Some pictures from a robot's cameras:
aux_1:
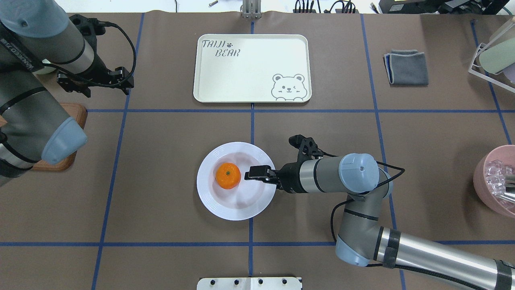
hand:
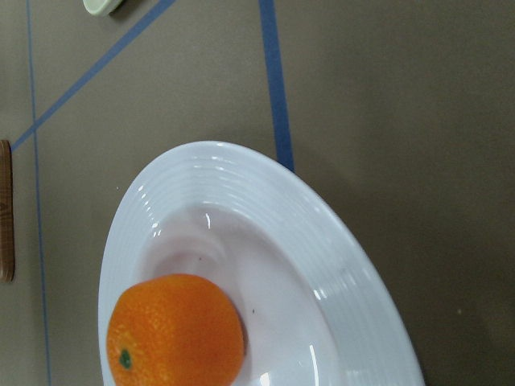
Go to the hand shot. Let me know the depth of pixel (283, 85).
18.4 centimetres
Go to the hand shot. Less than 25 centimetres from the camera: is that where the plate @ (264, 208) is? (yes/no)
Yes
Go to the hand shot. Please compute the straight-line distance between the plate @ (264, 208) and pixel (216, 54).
11.5 centimetres
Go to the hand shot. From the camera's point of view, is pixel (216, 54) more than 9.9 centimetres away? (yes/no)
Yes
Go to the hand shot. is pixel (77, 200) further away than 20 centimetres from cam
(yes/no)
Yes
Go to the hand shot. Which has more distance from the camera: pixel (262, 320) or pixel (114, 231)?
Pixel (114, 231)
